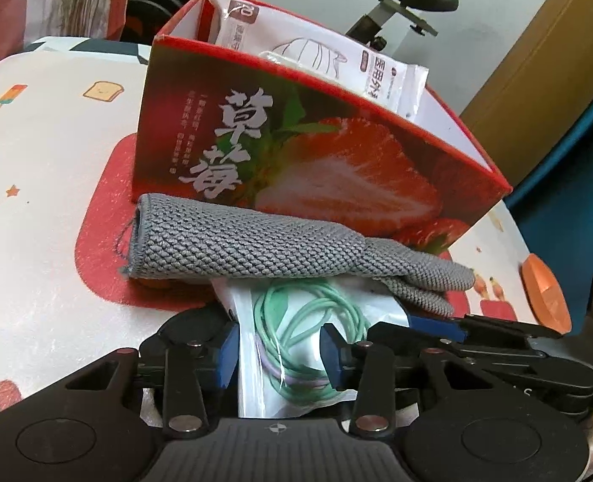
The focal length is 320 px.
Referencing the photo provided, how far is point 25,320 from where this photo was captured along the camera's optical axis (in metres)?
0.133

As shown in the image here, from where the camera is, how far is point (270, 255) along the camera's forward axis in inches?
6.40

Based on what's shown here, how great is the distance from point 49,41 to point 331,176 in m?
0.504

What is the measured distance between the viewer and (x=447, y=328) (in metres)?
0.204

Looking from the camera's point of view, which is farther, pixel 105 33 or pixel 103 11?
pixel 105 33

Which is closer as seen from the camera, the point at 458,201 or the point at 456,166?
the point at 456,166

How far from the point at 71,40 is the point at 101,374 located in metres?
0.536

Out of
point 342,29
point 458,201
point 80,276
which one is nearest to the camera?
point 80,276

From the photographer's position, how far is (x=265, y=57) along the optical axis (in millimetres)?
284

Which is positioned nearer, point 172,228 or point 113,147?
point 172,228

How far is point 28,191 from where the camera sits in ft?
0.581

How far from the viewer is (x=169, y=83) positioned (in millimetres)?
150

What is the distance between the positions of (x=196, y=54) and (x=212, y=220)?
89mm

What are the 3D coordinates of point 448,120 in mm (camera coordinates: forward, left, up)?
(331, -182, 144)

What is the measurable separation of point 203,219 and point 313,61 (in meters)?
0.247

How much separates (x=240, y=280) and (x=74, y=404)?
4.75 inches

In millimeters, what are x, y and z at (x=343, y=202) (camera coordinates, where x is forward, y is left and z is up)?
(243, -36, 29)

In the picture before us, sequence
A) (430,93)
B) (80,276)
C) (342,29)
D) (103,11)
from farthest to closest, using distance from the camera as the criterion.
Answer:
(342,29), (103,11), (430,93), (80,276)

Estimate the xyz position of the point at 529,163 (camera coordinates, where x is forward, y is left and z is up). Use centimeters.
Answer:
(76.1, -71.5, 24.3)

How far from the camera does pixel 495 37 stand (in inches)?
23.63

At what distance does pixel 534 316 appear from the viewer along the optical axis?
15.73 inches

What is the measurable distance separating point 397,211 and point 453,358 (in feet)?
0.600

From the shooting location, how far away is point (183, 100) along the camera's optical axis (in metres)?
0.160
